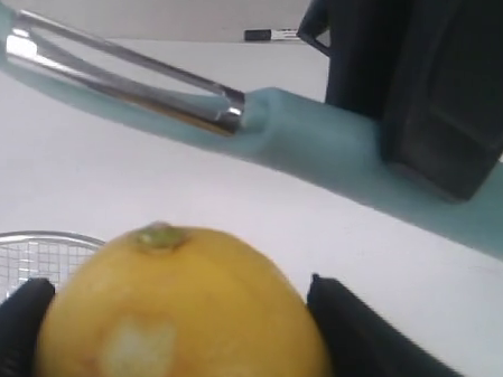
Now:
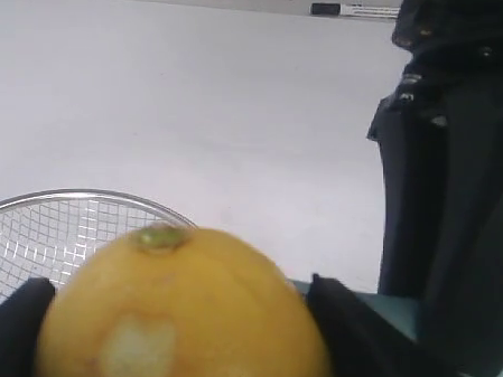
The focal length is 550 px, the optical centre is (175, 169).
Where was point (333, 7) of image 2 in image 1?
[264, 33]
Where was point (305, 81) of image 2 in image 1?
hidden
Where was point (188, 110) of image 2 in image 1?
[130, 141]
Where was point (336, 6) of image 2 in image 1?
[267, 31]
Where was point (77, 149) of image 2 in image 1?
[19, 189]
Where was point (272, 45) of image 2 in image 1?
[209, 72]
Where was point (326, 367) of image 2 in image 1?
on the gripper
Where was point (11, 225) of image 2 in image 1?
out of view
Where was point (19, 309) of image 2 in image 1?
on the gripper
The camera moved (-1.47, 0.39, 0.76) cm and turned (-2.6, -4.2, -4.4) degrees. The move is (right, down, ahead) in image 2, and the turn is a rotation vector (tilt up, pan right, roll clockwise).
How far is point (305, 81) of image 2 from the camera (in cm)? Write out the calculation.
In image 1: hidden, so can't triangulate
Depth ≈ 57.8 cm
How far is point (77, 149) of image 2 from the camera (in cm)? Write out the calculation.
In image 1: (19, 189)
Lens distortion: small
Corrected for the turn = (19, 189) rotated by (2.6, 4.2, 4.4) degrees = (62, 154)
Parallax in x = 62 - 77 = -15 px
Pixels from centre = 62 - 175 = -113 px
Depth = (focal length × move right - pixels from centre × move ahead) / parallax = (550 × (-1.47) - (-113) × 0.76) / (-15) = (-808.5 - (-85.88)) / (-15) = -722.62 / (-15) = 48.2 cm
